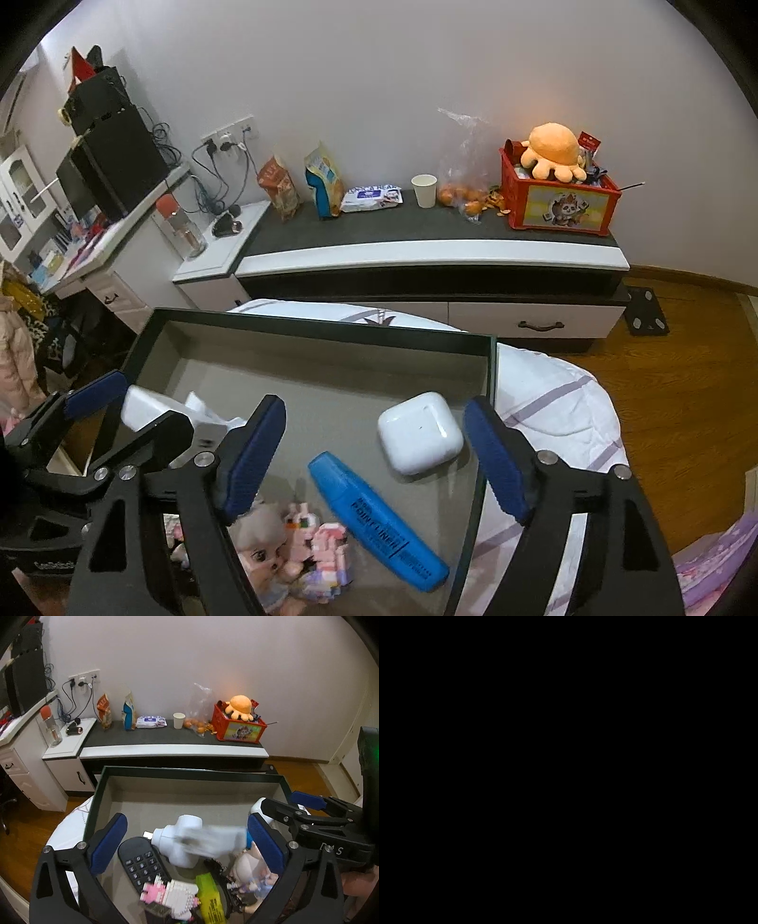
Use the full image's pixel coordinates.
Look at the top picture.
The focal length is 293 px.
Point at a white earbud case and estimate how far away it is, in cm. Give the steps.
Position in the image: (420, 433)
Endpoints: (383, 451), (454, 417)
Size in the image = √((454 - 383)² + (451 - 417)²) = 79 px
Real size ≈ 4.4 cm
Depth = focal length · real size / size in the image = 293 · 4.4 / 79 = 16.3 cm
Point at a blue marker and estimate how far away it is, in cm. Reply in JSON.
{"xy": [377, 519], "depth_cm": 13.2}
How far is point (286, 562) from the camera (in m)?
0.11
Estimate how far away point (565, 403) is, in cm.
15.9
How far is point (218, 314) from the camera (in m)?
0.19
